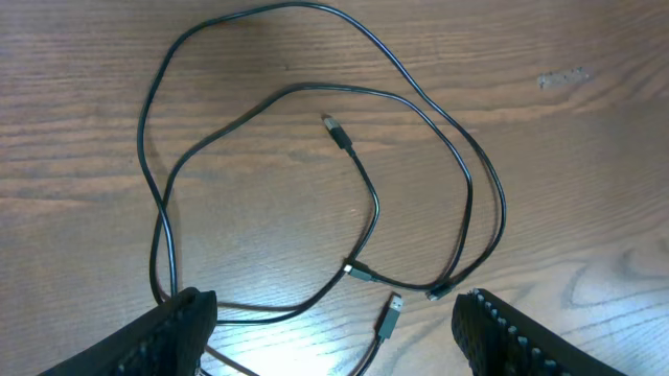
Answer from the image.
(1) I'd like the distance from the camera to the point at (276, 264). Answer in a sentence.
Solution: The picture puts the point at (276, 264) at a depth of 30.4 cm.
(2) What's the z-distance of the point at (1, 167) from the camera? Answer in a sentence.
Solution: In camera coordinates, the point at (1, 167) has a depth of 25.4 cm.
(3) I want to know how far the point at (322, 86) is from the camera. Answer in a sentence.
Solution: From where the picture was taken, the point at (322, 86) is about 32.5 cm away.
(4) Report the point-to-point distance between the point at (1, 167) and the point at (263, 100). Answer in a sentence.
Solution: The real-world distance between the point at (1, 167) and the point at (263, 100) is approximately 20.5 cm.
